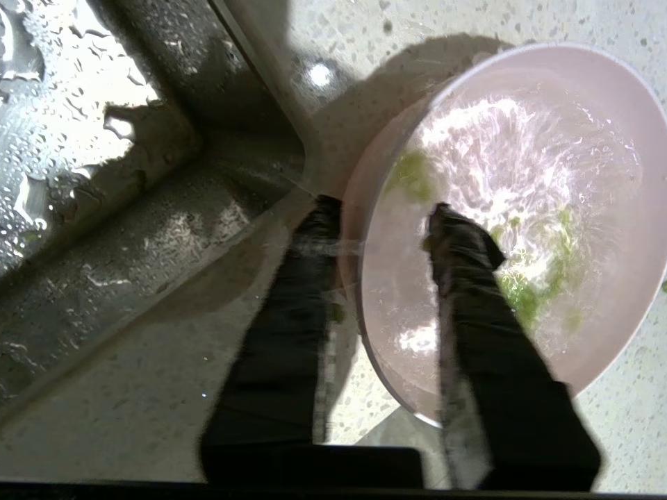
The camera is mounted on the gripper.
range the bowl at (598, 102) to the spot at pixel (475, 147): 45 mm
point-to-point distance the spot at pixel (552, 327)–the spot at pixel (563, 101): 88 mm
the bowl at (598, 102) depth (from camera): 156 mm
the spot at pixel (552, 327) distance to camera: 184 mm
